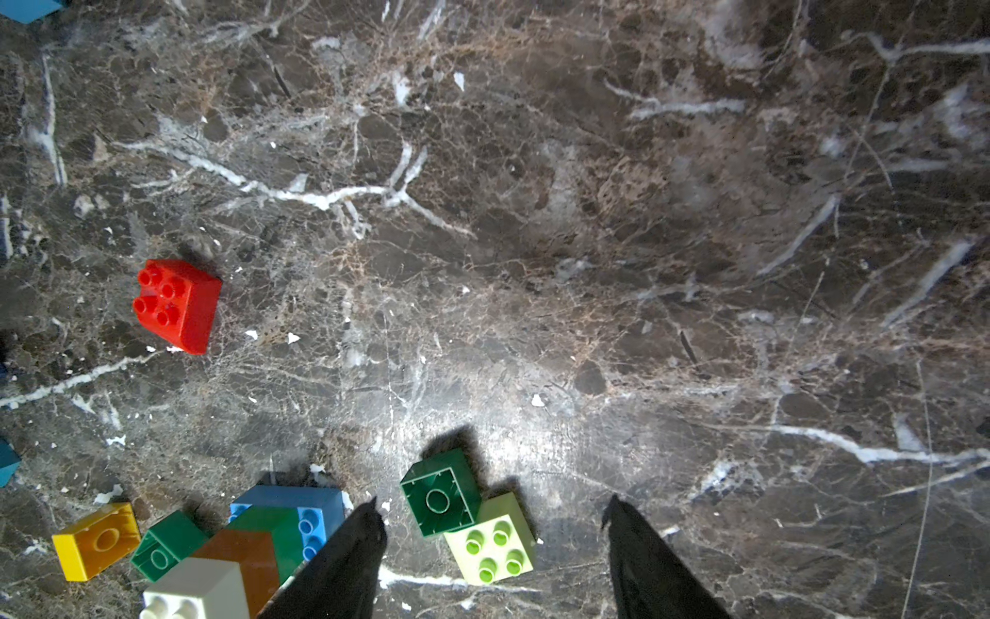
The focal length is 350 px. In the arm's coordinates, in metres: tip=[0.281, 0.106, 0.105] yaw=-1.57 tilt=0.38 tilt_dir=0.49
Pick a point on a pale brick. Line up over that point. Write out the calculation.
Pale brick: pixel (490, 539)
Spot straight below the gripper: (525, 394)
Offset right in the image ~ -0.016 m
Offset up in the image ~ -0.069 m
Image right, in the arm's axes = (cos(yaw), sin(yaw)) = (cos(-1.57), sin(-1.57)) = (0.001, -1.000)
Image up, in the arm's axes = (-sin(yaw), cos(yaw)) = (1.000, 0.001)
Move = offset right * image right + offset up * image up = -0.016 * (0.001, -1.000) + (-0.069) * (1.000, 0.001) = (-0.069, 0.016) m
New position = tip + move = (0.281, 0.106) + (-0.069, 0.016) = (0.212, 0.122) m
Length of the move = sqrt((-0.069)**2 + 0.016**2) = 0.071 m
Lined up before the move (within 0.02 m)? 0.071 >= 0.02, so no
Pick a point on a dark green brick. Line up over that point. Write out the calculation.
Dark green brick: pixel (441, 492)
Spot straight below the gripper: (525, 394)
Offset right in the image ~ -0.041 m
Offset up in the image ~ -0.045 m
Image right, in the arm's axes = (cos(yaw), sin(yaw)) = (cos(-1.57), sin(-1.57)) = (0.001, -1.000)
Image up, in the arm's axes = (-sin(yaw), cos(yaw)) = (1.000, 0.001)
Move = offset right * image right + offset up * image up = -0.041 * (0.001, -1.000) + (-0.045) * (1.000, 0.001) = (-0.045, 0.041) m
New position = tip + move = (0.281, 0.106) + (-0.045, 0.041) = (0.236, 0.147) m
Length of the move = sqrt((-0.045)**2 + 0.041**2) = 0.061 m
Lined up before the move (within 0.02 m)? 0.061 >= 0.02, so no
